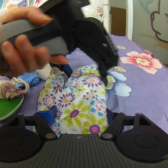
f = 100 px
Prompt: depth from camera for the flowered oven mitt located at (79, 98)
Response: 14.1 cm.

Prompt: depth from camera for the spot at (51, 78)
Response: 18.9 cm.

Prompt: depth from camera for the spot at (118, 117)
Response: 8.3 cm.

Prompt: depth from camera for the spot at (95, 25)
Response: 9.0 cm.

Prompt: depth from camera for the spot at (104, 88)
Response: 16.6 cm.

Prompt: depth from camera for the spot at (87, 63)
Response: 30.3 cm.

